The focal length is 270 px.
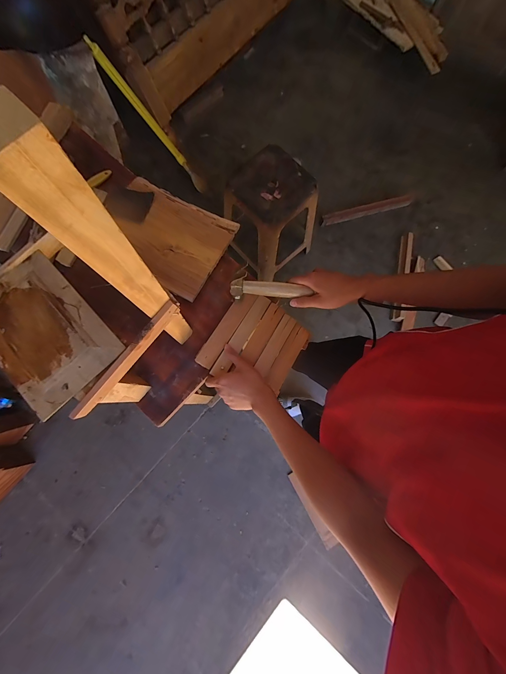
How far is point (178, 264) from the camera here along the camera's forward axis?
633mm

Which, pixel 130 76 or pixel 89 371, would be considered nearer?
pixel 89 371

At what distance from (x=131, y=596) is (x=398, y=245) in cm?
206.4

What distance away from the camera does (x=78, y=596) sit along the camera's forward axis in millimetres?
1181

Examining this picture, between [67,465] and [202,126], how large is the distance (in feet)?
6.159

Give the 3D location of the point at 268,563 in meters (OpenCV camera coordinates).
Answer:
(0.073, 1.073, 1.292)

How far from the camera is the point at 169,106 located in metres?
1.369

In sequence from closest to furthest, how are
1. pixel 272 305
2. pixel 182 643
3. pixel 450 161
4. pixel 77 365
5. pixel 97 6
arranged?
pixel 77 365, pixel 272 305, pixel 97 6, pixel 182 643, pixel 450 161

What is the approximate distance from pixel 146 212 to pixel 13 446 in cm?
129.5

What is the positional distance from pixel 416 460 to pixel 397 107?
1785mm

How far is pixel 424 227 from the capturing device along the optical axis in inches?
53.14

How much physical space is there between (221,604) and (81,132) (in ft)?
6.174

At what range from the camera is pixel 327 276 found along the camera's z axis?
0.522 metres

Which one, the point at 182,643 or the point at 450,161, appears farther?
the point at 450,161

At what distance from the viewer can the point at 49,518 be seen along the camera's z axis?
1.315m

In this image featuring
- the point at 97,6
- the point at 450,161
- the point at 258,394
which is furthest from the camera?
the point at 450,161

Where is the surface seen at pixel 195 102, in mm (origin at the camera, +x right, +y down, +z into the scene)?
(-294, -1203, 1396)

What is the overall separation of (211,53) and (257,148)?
0.438 m

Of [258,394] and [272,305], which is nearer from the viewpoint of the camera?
[258,394]

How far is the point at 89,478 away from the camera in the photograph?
136.9 cm

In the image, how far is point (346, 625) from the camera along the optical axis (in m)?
1.185

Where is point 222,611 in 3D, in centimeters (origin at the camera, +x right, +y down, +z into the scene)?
(-13.9, 125.8, 125.0)

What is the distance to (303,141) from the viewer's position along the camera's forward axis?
55.86 inches
